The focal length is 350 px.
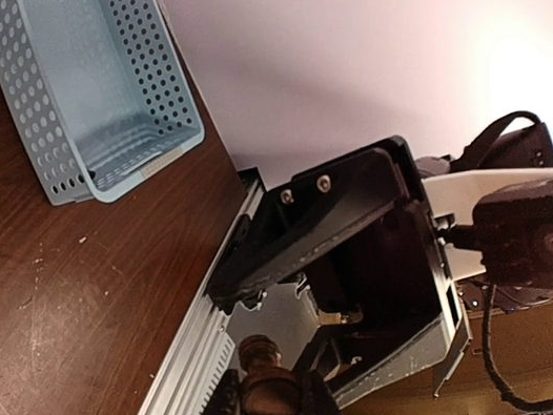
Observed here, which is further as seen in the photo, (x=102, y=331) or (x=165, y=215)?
(x=165, y=215)

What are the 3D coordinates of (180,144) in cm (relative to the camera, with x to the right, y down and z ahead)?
(-10.9, -7.1, 38.6)

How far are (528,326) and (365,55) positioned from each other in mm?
2948

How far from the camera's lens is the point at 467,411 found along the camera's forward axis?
245.5 centimetres

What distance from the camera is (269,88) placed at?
25.18 inches

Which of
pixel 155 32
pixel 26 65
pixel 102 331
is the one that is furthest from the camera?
pixel 155 32

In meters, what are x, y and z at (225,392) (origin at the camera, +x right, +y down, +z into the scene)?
(-0.012, 0.046, 0.079)

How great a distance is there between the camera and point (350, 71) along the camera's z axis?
0.590 metres

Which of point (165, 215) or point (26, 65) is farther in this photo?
point (165, 215)

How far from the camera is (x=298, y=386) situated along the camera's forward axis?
0.083 m

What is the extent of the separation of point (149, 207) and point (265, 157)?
333 millimetres

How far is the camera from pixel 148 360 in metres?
0.381

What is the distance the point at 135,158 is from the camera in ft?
1.243

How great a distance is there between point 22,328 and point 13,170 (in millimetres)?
145

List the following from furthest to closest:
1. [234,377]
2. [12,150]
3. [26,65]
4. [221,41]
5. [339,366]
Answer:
[221,41] → [12,150] → [26,65] → [339,366] → [234,377]

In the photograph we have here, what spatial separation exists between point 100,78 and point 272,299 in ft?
1.742

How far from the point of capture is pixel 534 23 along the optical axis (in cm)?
44.9

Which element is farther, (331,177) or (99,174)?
(99,174)

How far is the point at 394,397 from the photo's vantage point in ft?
8.514

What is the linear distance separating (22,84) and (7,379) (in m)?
0.257

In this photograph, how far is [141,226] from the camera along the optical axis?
1.386 feet

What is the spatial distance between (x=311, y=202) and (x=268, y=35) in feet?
1.730

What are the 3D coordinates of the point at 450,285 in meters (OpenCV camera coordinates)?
(0.085, 0.038, 0.156)
